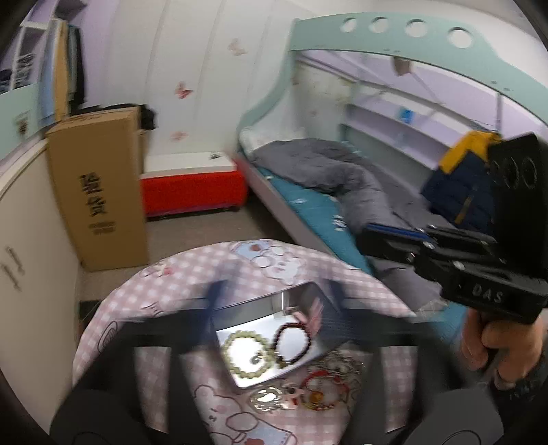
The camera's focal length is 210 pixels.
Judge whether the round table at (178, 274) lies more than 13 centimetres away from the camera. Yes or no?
yes

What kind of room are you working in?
It looks like a bedroom, with a bed that has grey bedding on it and shelves alongside.

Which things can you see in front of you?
I can see a metal tray with beaded bracelets in it, more jewellery on the table, a cardboard box, a red and white box-like object, a bed with grey bedding, and a person's hand at the right.

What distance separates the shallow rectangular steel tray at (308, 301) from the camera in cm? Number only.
27.7

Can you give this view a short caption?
A robot gripper reaches over beaded jewellery and a metal tray on a patterned table in a bedroom.

